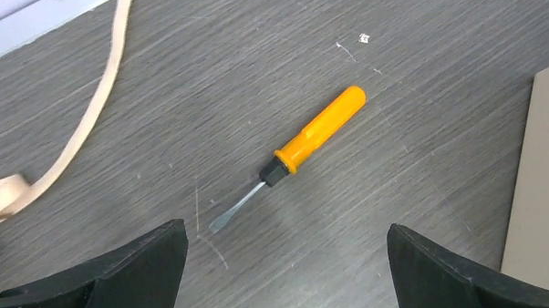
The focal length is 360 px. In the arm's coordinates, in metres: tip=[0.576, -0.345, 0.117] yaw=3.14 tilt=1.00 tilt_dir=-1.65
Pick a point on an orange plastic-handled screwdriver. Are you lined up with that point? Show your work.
Orange plastic-handled screwdriver: pixel (286, 160)
Spot straight below the gripper: (271, 227)
Gap right in the picture ≈ 0.007 m
Gap up in the picture ≈ 0.041 m
Picture right, in the arm's axes = (cos(yaw), sin(yaw)) = (cos(3.14), sin(3.14)) = (-1.000, 0.002)
Picture up, in the arm's axes = (-sin(yaw), cos(yaw)) = (-0.002, -1.000)
Move = gap right × picture right + gap up × picture up = 0.007 × (-1.000, 0.002) + 0.041 × (-0.002, -1.000) = (-0.007, -0.041) m
Target = tip + move = (0.576, -0.345) + (-0.007, -0.041) = (0.569, -0.386) m
Length of the move = √((-0.007)² + (-0.041)²) = 0.042 m
Lined up (within 0.02 m)? 0.042 ≥ 0.02, so no
